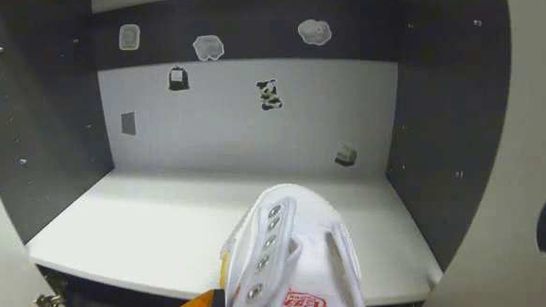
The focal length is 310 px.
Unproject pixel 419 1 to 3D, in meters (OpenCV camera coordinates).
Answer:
(0.197, -0.217, 0.311)

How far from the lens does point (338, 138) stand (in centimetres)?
48.9

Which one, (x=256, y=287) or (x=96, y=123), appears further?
(x=96, y=123)

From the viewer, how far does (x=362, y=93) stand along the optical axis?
458 millimetres

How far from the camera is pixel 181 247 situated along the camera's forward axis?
315 millimetres

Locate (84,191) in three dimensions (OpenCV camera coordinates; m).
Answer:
(-0.304, 0.071, 0.418)

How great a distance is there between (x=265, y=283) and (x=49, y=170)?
14.68 inches

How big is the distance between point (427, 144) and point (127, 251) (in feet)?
1.250

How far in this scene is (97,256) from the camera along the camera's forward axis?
0.920 feet

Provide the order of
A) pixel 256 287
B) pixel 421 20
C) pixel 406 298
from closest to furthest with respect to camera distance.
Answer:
pixel 256 287 < pixel 406 298 < pixel 421 20

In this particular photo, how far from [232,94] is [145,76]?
0.152 metres

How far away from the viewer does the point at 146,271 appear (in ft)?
0.886

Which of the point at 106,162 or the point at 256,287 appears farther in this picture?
the point at 106,162

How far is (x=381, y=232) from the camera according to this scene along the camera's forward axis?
0.344 meters

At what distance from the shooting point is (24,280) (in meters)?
0.245

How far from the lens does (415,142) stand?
1.236 feet

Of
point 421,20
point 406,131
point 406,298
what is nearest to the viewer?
point 406,298

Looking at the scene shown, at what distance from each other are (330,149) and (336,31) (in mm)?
215

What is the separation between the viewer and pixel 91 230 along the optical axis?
32.6 centimetres

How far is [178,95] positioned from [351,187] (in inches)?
12.73

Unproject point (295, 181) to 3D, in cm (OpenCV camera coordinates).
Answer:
(3.8, 5.2, 48.7)

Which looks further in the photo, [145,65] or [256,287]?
[145,65]

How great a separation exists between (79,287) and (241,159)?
1.219 feet
